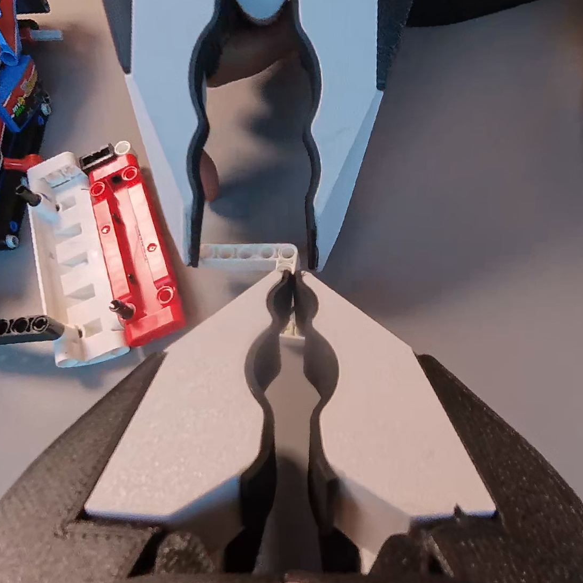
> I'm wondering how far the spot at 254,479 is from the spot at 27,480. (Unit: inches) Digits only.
1.4
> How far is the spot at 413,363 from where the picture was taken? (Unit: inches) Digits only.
3.6
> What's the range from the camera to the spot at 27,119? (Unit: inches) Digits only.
8.5
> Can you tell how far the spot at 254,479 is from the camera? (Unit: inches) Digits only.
2.7
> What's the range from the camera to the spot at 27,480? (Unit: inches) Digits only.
2.6
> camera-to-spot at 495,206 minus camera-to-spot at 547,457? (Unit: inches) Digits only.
2.0
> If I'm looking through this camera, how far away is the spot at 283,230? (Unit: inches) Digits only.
7.6
